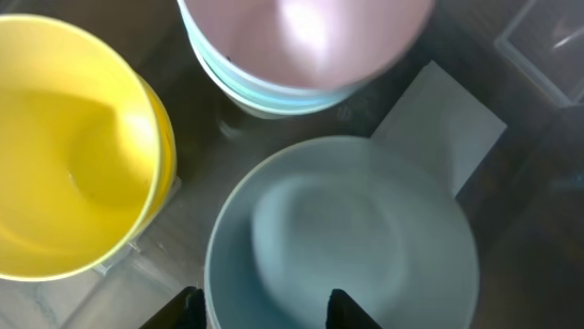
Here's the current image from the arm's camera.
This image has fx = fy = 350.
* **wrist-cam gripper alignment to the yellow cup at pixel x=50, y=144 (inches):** left by 4; up by 1
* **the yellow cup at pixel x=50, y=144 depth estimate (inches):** 6
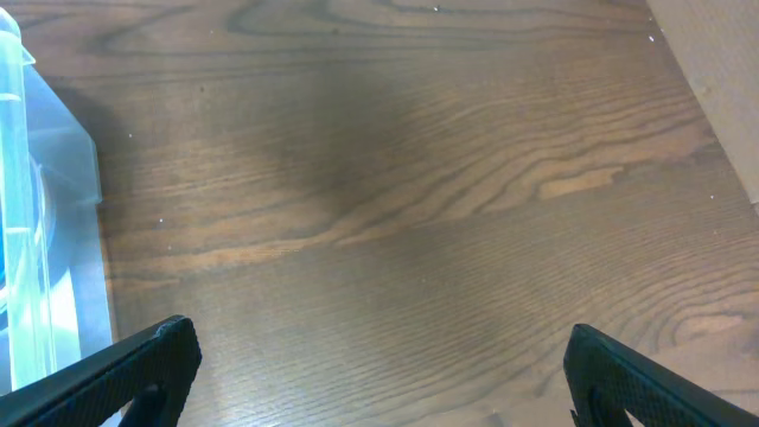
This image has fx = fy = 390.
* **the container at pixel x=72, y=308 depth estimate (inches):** 12
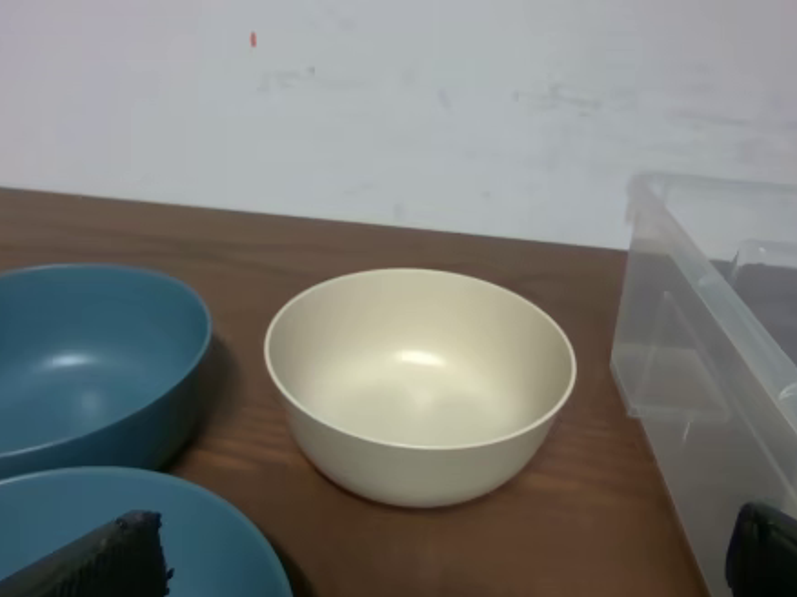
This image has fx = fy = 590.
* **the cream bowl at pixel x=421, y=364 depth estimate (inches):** 16
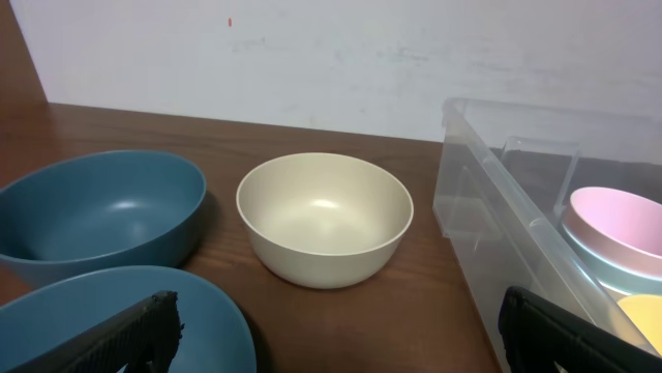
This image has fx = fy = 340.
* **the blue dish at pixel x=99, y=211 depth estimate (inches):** 14
